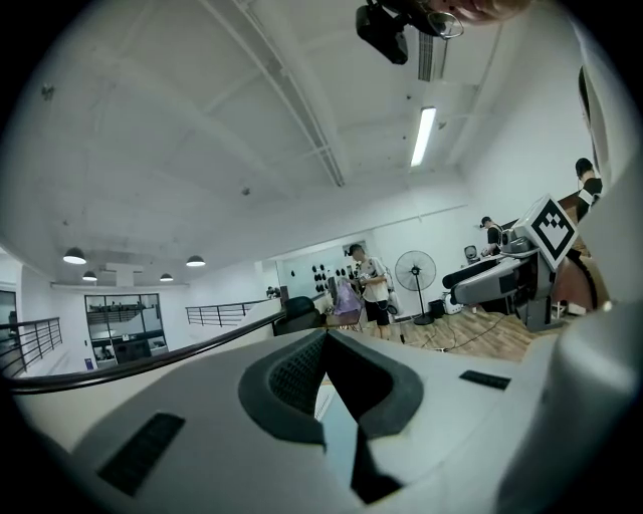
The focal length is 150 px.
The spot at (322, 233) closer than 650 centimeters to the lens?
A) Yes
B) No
A
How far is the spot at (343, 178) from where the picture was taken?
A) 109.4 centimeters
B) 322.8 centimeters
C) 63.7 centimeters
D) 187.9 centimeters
B
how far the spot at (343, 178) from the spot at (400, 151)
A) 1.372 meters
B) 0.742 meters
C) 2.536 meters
A
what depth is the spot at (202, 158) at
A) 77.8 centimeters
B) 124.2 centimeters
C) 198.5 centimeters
C
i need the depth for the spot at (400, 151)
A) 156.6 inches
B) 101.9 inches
B
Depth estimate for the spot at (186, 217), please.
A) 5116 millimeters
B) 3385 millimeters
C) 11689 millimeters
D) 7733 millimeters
B
